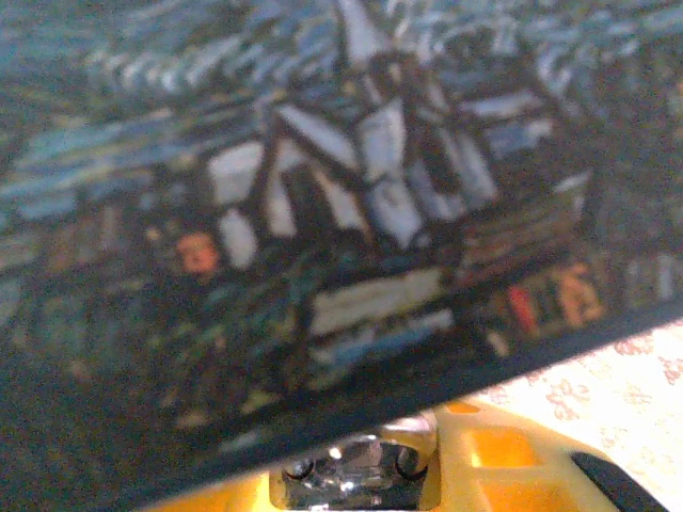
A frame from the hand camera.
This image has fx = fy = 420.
<question>nearer the camera? the spot at pixel x=592, y=419 or the spot at pixel x=586, y=465</question>
<answer>The spot at pixel x=586, y=465</answer>
<question>Find the depth of the spot at pixel x=568, y=394.</question>
<answer>Approximately 65.1 cm</answer>
<question>For this image, determine the depth of the spot at pixel x=560, y=400.</question>
<answer>Approximately 65.2 cm</answer>
<question>How far back from the lens is the spot at pixel x=645, y=366?</question>
<answer>Approximately 62.9 cm</answer>
<question>What is the distance between the spot at pixel x=560, y=400 and the spot at pixel x=568, y=394, measured point to point?</question>
<answer>Approximately 1.5 cm</answer>
<question>How far off is the spot at pixel x=620, y=432 from whoever took this picture?</question>
<answer>Approximately 61.5 cm</answer>
<question>Distance of the spot at pixel x=655, y=441 from camera < 30 cm?</question>
<answer>No</answer>
<question>How far apart, point to point, are the spot at pixel x=620, y=432 and the spot at pixel x=586, y=465?</question>
<answer>Approximately 71.3 cm</answer>
